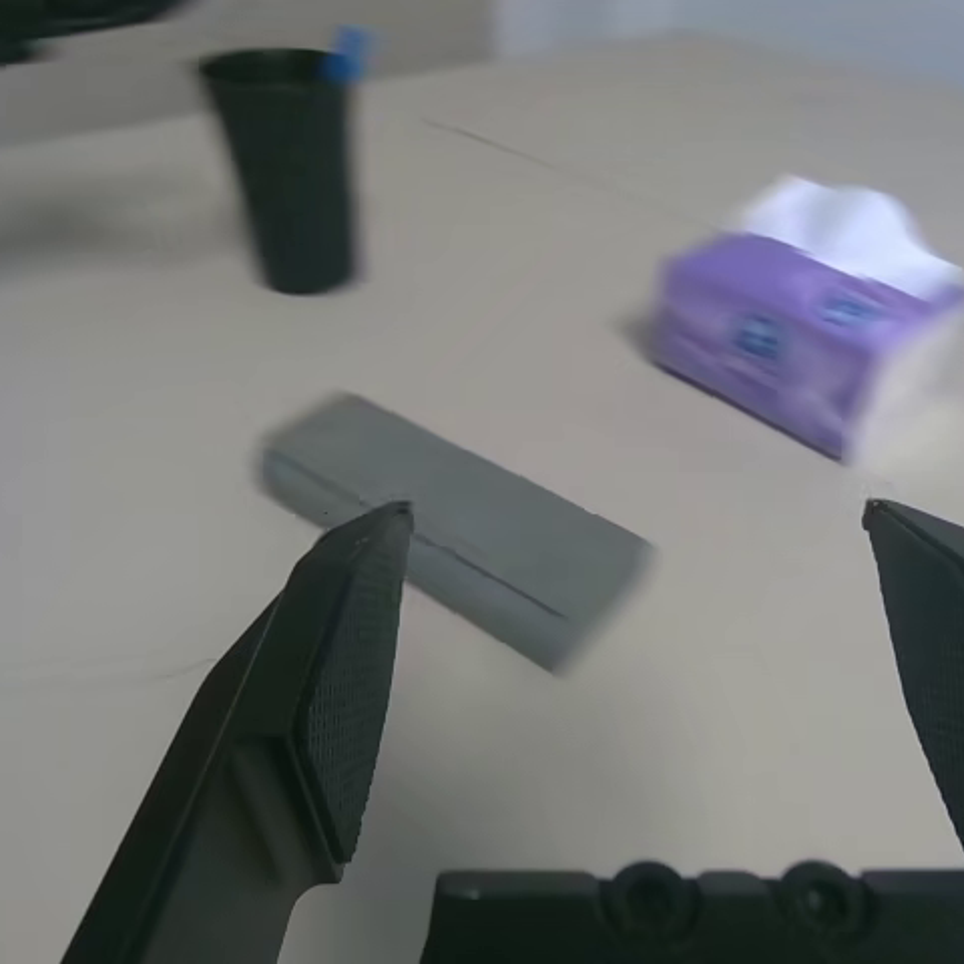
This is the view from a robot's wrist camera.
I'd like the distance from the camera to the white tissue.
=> Maybe 39.6 centimetres.
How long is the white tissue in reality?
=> Roughly 11.1 centimetres.
